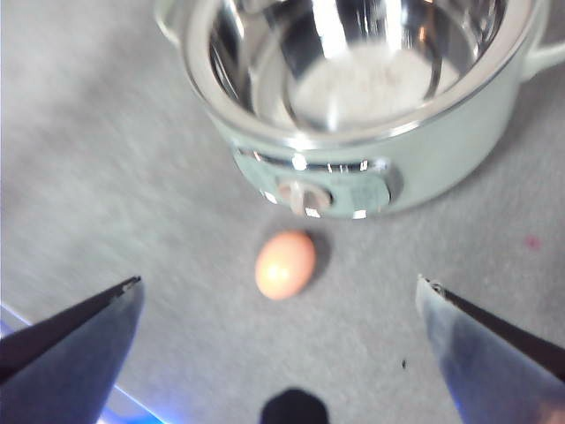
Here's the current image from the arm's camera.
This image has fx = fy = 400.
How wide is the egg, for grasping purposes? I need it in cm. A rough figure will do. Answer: 5cm.
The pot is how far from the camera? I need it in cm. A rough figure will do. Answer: 36cm.
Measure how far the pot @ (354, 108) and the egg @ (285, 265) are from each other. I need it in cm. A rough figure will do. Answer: 16cm.
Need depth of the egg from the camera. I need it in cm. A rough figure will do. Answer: 31cm.
